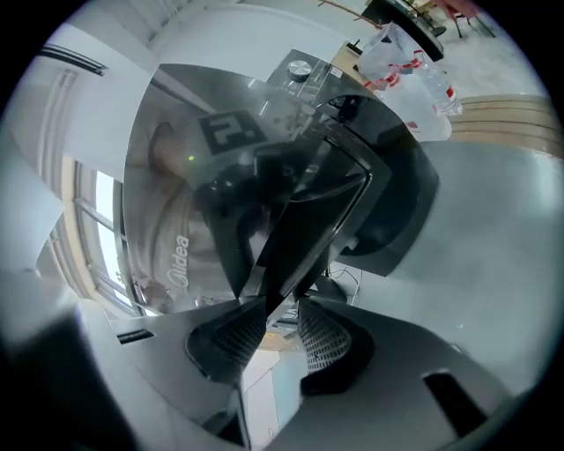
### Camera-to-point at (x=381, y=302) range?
approximately 560 millimetres

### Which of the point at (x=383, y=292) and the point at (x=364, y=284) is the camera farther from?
the point at (x=364, y=284)

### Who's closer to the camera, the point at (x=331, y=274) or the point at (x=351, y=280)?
the point at (x=351, y=280)

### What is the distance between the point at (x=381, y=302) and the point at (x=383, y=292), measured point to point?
approximately 60 millimetres

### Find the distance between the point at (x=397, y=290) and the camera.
approximately 505 millimetres

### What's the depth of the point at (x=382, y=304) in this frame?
approximately 552 millimetres

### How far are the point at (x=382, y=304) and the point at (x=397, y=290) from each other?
approximately 115 millimetres

